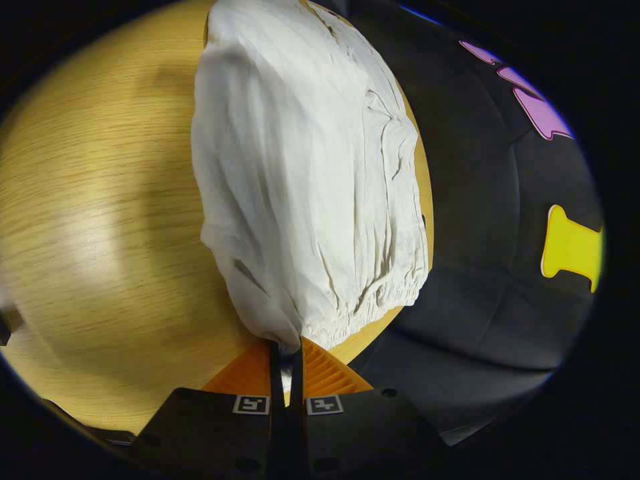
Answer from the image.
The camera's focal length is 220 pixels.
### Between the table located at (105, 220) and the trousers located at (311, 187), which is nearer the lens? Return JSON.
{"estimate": "table"}

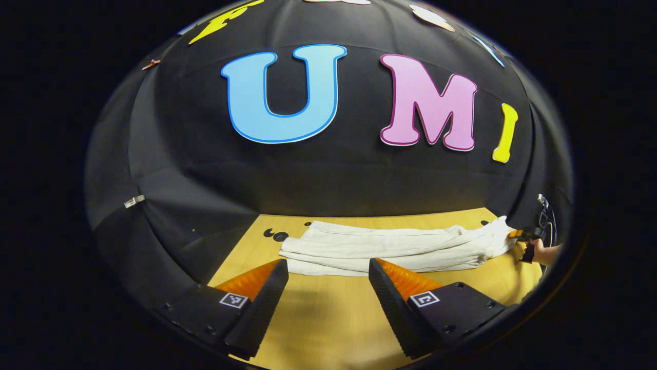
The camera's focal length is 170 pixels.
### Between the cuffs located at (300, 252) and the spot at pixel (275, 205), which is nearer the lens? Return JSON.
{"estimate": "cuffs located at (300, 252)"}

